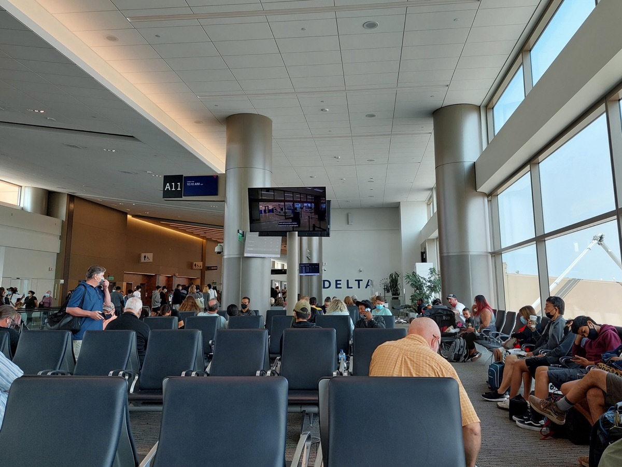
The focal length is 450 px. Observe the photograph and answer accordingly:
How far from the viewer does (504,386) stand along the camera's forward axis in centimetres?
509

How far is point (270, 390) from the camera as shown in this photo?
6.01 ft

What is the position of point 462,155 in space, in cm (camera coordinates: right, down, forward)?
(356, -183, 1068)

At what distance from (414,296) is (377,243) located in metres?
5.89

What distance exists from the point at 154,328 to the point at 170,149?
7.37 metres

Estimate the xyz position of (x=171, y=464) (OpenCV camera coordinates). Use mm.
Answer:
(-544, 902, 1774)

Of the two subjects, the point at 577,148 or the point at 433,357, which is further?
the point at 577,148

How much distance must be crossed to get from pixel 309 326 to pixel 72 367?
93.3 inches

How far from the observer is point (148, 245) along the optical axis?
28078mm

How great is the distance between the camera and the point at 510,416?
4402 millimetres

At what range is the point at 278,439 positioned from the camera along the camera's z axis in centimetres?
181

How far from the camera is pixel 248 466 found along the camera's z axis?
177 centimetres

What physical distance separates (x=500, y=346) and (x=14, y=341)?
20.3 feet

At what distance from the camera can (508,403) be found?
4.76 meters

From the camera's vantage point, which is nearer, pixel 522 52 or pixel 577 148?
pixel 577 148

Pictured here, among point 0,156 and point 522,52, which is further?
point 0,156

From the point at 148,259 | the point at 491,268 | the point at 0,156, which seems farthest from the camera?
the point at 148,259

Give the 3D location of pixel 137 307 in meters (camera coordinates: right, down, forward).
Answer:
(-1.77, 0.75, 4.64)

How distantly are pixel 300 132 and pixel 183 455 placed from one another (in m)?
11.6

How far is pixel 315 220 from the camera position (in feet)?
27.9

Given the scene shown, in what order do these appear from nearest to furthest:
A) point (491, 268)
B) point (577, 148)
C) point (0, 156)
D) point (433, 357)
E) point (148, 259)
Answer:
point (433, 357) → point (577, 148) → point (491, 268) → point (0, 156) → point (148, 259)

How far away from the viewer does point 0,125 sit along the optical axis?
34.5ft

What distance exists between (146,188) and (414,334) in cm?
1634
